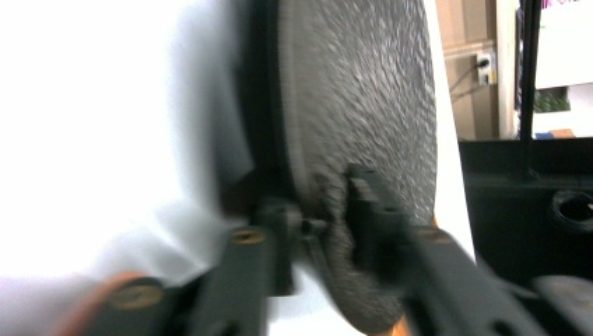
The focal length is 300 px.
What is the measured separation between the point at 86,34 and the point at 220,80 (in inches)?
1.69

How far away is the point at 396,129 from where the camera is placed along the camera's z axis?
0.179 m

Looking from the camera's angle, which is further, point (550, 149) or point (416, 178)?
point (550, 149)

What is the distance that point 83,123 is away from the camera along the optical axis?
7.4cm

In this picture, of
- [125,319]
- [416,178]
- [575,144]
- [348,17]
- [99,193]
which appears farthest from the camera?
[575,144]

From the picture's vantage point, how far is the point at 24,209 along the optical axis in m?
0.065

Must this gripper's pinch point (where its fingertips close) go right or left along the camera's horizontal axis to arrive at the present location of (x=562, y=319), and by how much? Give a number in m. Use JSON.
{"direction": "right", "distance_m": 0.036}

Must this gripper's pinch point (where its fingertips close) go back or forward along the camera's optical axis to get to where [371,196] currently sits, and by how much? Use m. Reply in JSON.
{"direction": "back", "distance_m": 0.026}

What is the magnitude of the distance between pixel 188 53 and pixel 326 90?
0.047 metres

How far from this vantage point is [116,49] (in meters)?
0.080

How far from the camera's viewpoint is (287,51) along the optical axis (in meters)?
0.087

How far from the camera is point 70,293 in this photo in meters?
0.068

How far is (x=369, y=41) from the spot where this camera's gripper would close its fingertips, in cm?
9.0

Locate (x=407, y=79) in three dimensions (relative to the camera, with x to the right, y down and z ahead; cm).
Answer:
(7.2, -5.8, 19.7)

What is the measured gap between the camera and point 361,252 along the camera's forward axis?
0.088 meters

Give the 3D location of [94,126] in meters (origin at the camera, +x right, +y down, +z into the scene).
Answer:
(-0.051, -0.010, 0.076)

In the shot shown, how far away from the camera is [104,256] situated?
78 mm

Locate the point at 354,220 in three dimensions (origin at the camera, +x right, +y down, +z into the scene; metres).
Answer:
(0.017, 0.016, 0.092)

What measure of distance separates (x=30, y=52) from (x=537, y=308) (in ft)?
0.379

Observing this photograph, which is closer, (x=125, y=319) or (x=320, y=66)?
(x=125, y=319)

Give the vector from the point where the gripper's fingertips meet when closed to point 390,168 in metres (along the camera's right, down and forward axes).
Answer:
(0.044, -0.007, 0.059)

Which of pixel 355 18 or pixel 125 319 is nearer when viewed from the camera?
pixel 125 319

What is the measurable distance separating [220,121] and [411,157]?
0.443ft

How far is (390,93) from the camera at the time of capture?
0.574ft

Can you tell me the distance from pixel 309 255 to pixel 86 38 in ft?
0.274

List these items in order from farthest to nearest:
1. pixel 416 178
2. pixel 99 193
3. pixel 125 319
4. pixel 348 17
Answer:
pixel 416 178 → pixel 348 17 → pixel 99 193 → pixel 125 319

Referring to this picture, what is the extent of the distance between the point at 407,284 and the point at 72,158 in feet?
0.274
